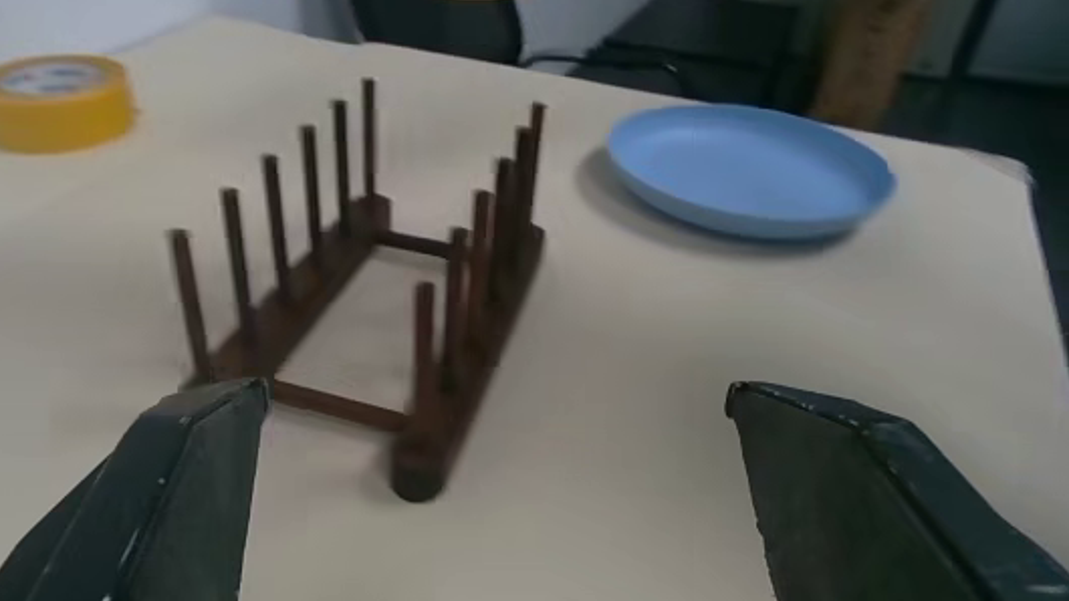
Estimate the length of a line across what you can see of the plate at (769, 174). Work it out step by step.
True size ≈ 17.5 cm
Edges: (610, 152), (892, 192)
Apparent size = √((892 - 610)² + (192 - 152)²) = 285 px
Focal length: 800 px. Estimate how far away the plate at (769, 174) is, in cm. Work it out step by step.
Depth = focal length · true size / apparent size = 800 · 17.5 / 285 = 49.1 cm
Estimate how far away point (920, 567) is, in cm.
6.6
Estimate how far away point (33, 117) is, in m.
0.526
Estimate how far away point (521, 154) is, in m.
0.371
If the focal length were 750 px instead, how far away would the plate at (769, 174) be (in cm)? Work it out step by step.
Depth = focal length · true size / apparent size = 750 · 17.5 / 285 = 46.1 cm
